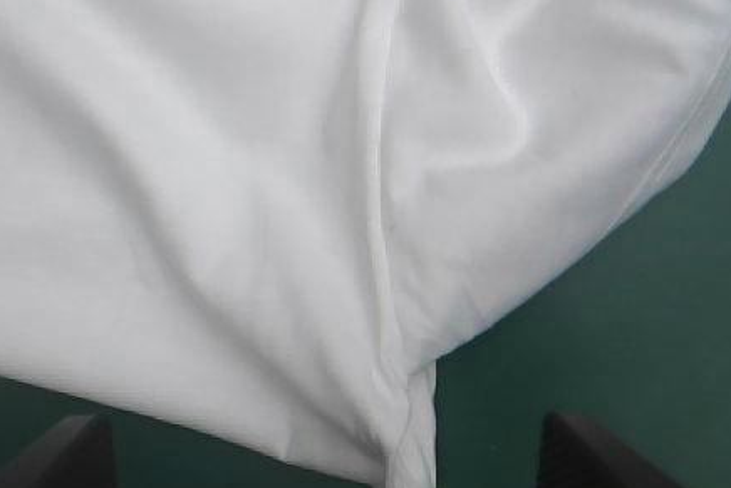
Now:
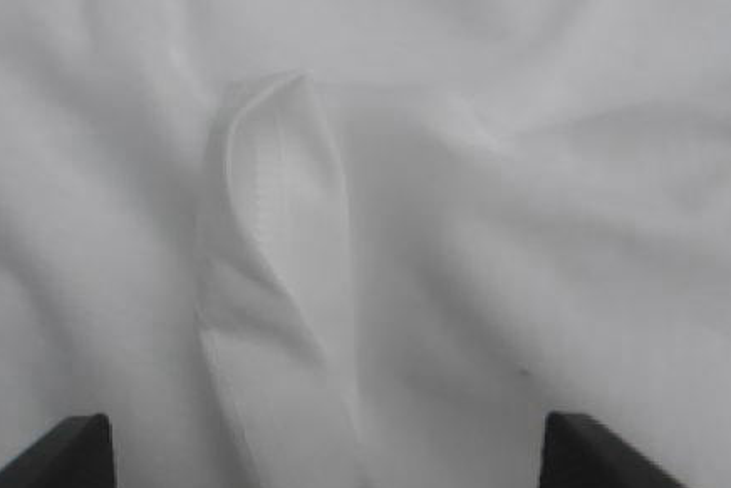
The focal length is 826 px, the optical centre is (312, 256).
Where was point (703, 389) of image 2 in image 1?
out of view
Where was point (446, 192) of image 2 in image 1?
out of view
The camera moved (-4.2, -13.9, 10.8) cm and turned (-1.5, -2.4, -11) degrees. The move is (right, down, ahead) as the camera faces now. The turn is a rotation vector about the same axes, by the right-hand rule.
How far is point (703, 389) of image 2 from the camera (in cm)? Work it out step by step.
Same point in image 1: out of view, so can't triangulate
Depth by eye ≈ 16.8 cm
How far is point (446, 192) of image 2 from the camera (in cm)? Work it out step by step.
Same point in image 1: out of view, so can't triangulate
Depth by eye ≈ 17.6 cm
